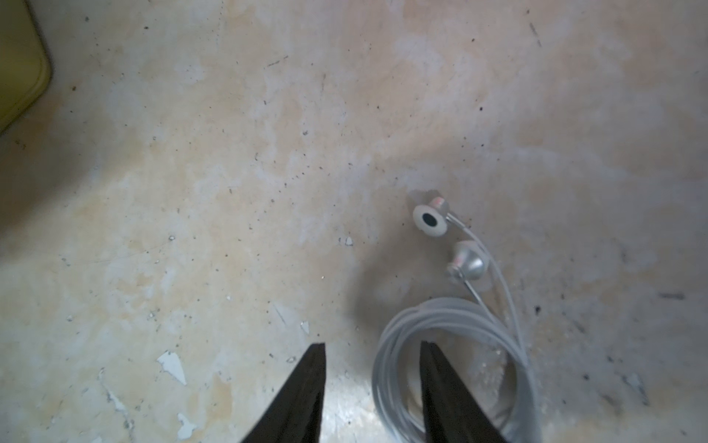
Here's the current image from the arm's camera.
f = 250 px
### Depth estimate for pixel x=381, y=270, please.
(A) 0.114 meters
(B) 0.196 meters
(A)

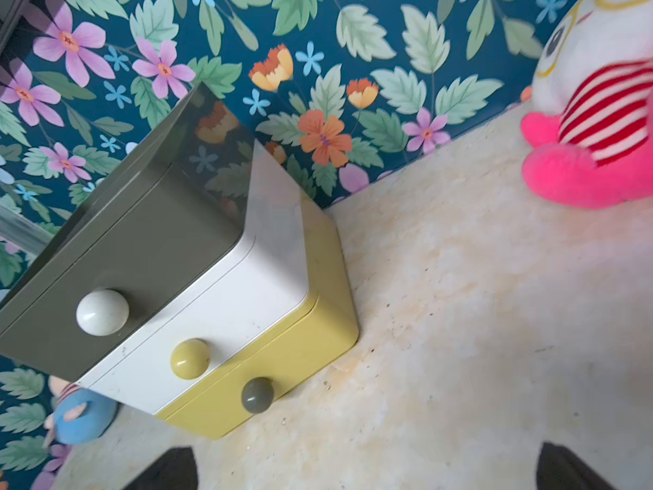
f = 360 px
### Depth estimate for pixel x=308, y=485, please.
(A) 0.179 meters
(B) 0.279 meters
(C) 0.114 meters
(B)

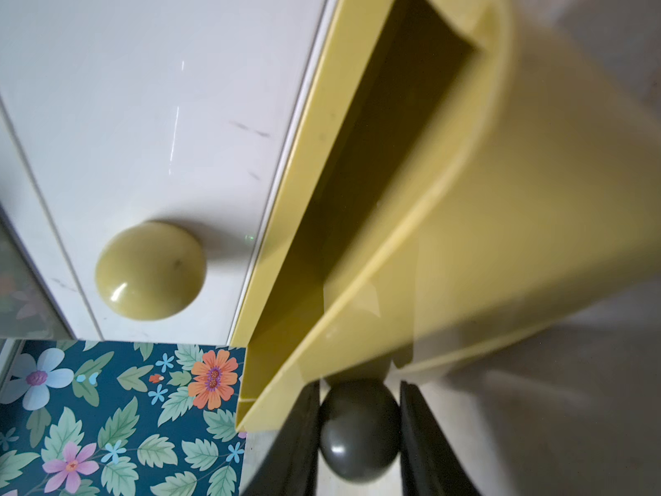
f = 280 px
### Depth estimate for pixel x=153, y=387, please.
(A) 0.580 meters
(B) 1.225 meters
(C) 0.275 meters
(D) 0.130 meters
(A)

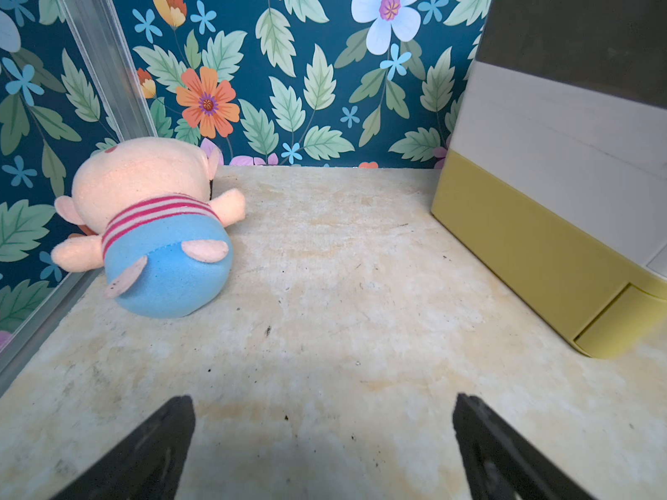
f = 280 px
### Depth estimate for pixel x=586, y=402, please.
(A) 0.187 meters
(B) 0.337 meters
(A)

